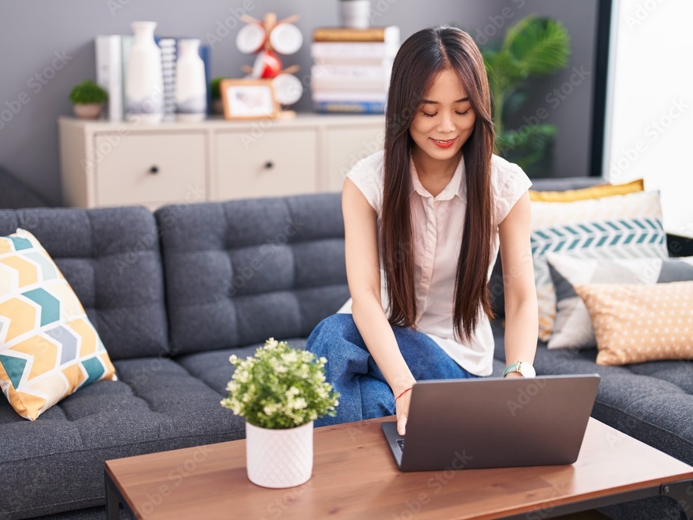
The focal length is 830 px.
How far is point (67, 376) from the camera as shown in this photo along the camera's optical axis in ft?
6.37

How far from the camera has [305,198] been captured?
103 inches

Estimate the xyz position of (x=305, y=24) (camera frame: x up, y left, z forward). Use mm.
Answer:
(1073, 185, 3798)

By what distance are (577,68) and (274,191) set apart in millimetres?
1592

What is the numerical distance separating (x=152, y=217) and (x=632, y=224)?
1463 mm

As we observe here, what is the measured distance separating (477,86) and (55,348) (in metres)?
1.13

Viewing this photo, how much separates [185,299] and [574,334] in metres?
1.12

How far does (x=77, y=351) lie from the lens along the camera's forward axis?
1.99m

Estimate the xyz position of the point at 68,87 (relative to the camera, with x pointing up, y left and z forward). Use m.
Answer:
(0.71, 1.14, 3.40)

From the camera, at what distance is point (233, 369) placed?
2.23 meters

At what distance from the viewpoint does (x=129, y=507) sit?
1.28 meters

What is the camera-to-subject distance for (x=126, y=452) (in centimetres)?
182

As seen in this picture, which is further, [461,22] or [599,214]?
[461,22]

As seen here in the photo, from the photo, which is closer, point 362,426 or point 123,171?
point 362,426

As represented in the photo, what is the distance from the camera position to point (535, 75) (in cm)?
412

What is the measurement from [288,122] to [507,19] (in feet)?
4.83

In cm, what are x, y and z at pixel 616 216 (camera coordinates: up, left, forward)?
(14, -84, 262)

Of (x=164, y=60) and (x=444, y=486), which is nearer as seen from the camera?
(x=444, y=486)

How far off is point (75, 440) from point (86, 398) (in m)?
0.21

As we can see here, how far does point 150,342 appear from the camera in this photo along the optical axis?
233cm

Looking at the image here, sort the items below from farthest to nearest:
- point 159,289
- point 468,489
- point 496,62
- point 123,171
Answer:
point 496,62 → point 123,171 → point 159,289 → point 468,489

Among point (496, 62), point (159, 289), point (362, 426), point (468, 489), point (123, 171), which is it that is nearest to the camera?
point (468, 489)

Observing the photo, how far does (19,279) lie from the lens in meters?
1.95
